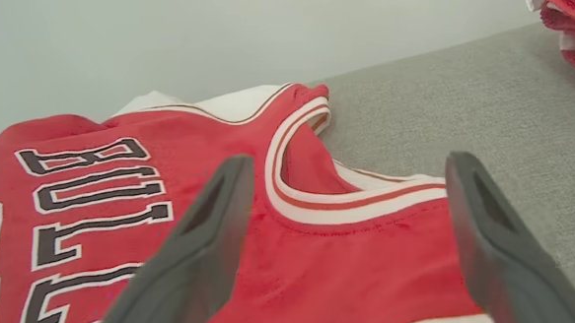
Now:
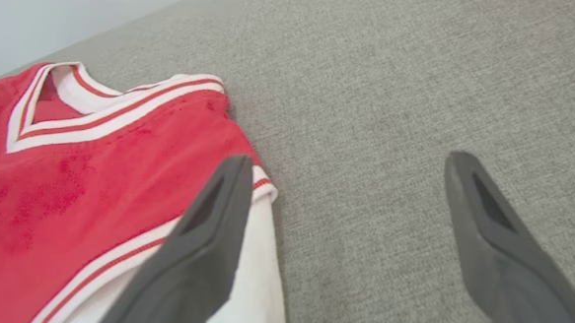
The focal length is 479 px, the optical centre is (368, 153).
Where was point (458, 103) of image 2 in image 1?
[540, 237]
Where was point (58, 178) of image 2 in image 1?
hidden
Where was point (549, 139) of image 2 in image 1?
out of view
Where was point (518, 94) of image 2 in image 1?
out of view
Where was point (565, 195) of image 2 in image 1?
out of view
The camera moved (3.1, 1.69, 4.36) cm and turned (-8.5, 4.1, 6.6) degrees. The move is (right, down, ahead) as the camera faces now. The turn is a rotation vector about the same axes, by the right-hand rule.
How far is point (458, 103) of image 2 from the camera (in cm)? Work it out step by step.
Same point in image 1: (540, 237)
Lens distortion: small
With the camera's turn undone = (540, 237) rotated by (8.5, -4.1, -6.6) degrees = (505, 147)
Parallax in x = 505 − 458 = 47 px
Pixels from centre = 505 − 368 = 137 px
Depth = (focal length × move right − pixels from centre × move ahead) / parallax = (479 × 3.1 − 137 × 4.36) / 47 = (1484.9 − 597.32) / 47 = 887.58 / 47 = 18.9 cm
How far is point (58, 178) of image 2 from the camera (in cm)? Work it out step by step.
Same point in image 1: hidden, so can't triangulate
Depth ≈ 20.2 cm
